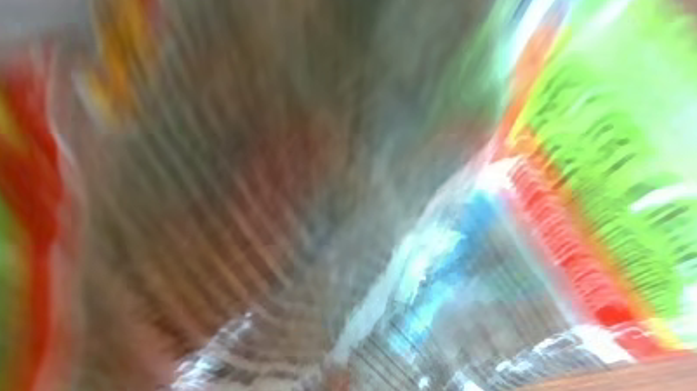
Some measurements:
I want to know how far the surface at (431, 371) is from the camera.

15.2cm.

Between the surface at (325, 35) and the surface at (515, 231), which is at greater depth?

The surface at (515, 231).

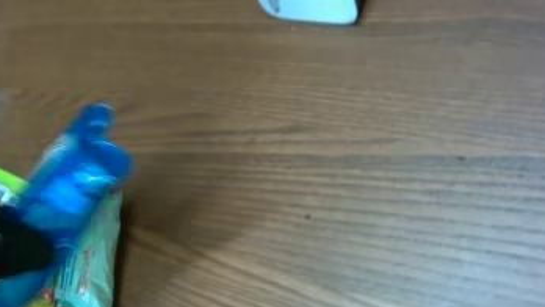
I want to know how far the surface at (533, 10) is from the camera.

39.7cm.

Between the surface at (49, 21) and the surface at (365, 90), which is at greater depth?

The surface at (49, 21).

